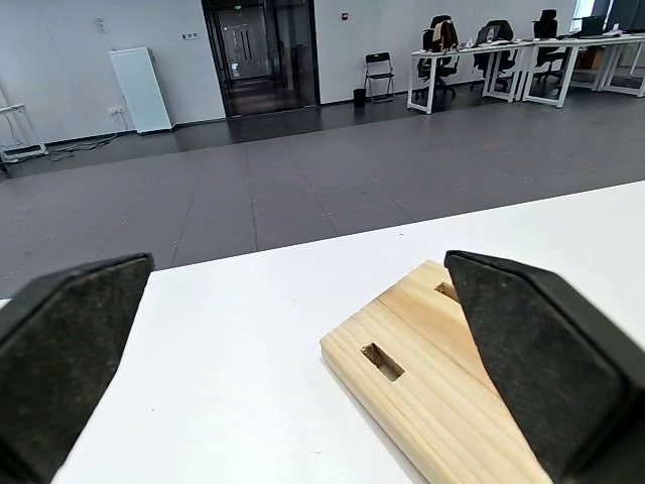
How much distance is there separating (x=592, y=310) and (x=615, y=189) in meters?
0.655

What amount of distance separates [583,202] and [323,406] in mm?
526

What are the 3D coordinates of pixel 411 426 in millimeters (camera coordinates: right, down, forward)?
(59, 111, 197)

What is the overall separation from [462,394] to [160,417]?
0.754 ft

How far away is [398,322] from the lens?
266mm

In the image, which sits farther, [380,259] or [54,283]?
[380,259]

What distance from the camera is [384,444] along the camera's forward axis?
21.0 centimetres

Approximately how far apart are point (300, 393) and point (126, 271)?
204 mm

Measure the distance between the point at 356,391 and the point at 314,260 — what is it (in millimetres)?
207

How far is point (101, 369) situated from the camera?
7.2 centimetres

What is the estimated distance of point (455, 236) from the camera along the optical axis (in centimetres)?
43.3

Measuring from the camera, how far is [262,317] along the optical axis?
1.091 ft

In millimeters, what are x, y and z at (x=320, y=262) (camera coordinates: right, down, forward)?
(1, 11, 411)

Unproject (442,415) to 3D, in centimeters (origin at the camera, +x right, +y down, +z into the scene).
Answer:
(8.0, 10.5, 19.8)

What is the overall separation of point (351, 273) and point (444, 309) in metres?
0.134

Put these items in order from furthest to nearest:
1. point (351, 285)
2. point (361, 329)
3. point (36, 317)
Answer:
point (351, 285)
point (361, 329)
point (36, 317)

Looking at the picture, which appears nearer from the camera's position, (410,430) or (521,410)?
(521,410)

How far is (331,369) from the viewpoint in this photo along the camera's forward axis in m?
0.265

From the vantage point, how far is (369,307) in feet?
0.939

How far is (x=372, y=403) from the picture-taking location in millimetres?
220

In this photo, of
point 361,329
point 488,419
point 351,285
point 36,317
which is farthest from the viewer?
point 351,285

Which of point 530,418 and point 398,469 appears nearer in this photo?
point 530,418

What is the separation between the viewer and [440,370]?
224 millimetres
